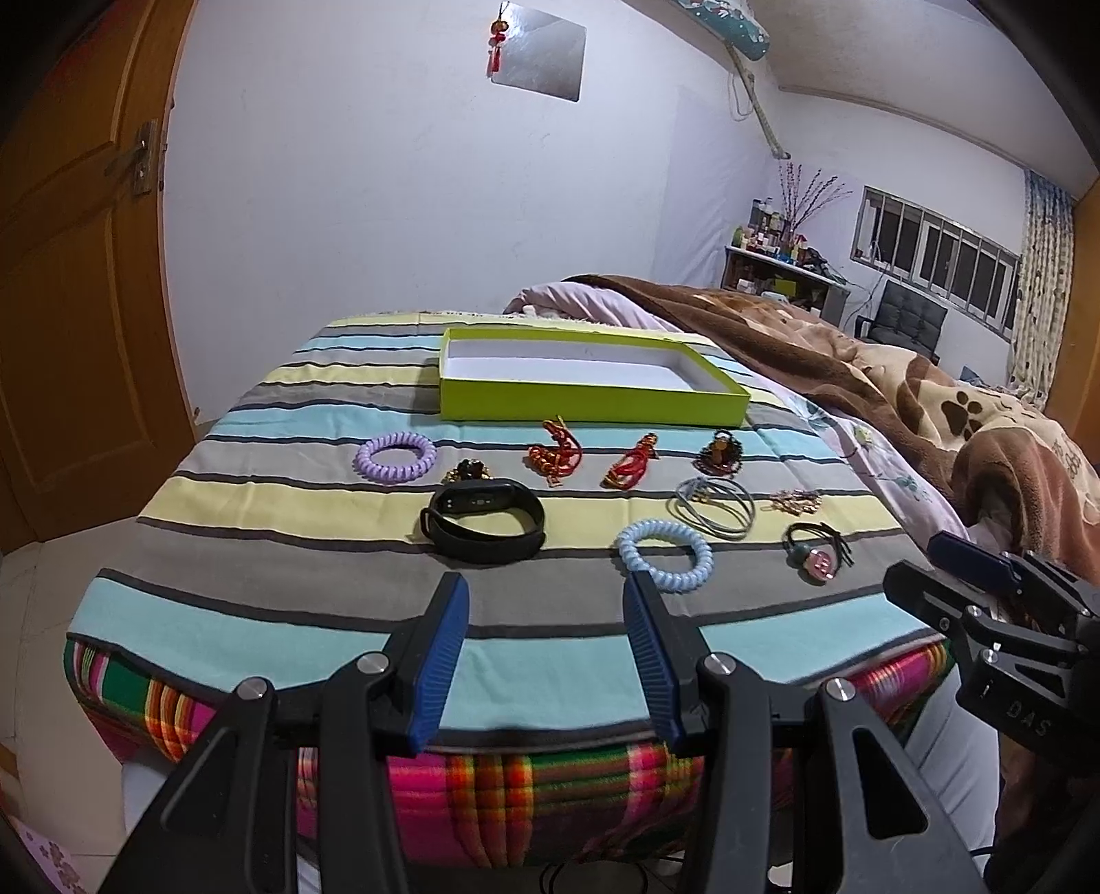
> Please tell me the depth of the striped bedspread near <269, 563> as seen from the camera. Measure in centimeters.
The camera is 18.3 centimeters from the striped bedspread near <269, 563>.
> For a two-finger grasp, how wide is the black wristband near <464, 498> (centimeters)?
I'd say 6.8 centimeters.
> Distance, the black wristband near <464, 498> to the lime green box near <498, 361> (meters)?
Best guess: 0.240 meters.
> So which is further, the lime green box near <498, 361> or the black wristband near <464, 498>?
Looks like the lime green box.
